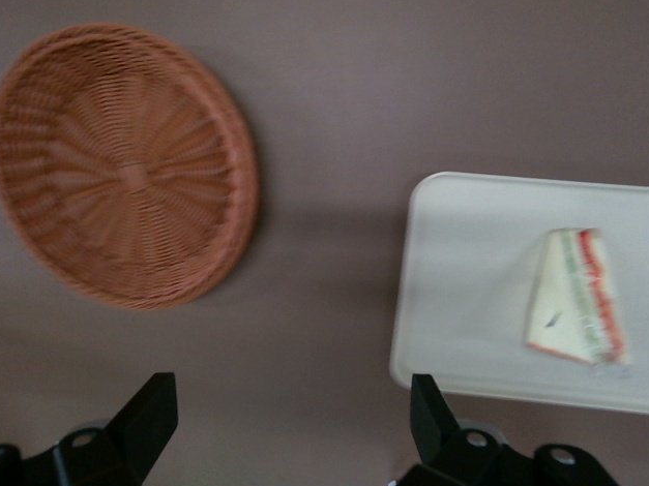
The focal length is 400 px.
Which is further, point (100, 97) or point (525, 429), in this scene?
point (525, 429)

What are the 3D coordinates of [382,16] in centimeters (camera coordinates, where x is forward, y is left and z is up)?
(40.5, -5.8, 22.8)

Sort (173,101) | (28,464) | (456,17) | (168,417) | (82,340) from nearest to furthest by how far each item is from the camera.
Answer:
(28,464)
(168,417)
(456,17)
(173,101)
(82,340)

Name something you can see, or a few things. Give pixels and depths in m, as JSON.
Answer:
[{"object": "sandwich", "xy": [574, 297], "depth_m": 0.430}, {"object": "cream tray", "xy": [459, 286], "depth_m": 0.463}, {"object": "reddish-brown basket", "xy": [122, 169], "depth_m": 0.457}]

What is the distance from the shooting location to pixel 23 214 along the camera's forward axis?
45.1 cm

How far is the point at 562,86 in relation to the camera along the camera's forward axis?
0.405m

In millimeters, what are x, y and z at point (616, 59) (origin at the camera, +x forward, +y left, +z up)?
(395, -287, 180)

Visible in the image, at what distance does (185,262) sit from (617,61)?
500 mm

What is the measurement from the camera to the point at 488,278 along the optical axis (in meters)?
0.458

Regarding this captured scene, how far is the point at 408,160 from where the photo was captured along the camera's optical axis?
0.437m

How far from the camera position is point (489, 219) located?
0.441 metres

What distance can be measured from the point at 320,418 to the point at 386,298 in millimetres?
192

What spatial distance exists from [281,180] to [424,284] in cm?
20.5

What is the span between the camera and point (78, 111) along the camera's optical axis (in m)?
0.446

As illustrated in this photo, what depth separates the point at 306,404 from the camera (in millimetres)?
526

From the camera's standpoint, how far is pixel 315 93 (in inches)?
16.91

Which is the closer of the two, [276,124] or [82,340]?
[276,124]

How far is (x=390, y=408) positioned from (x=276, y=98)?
1.324 feet
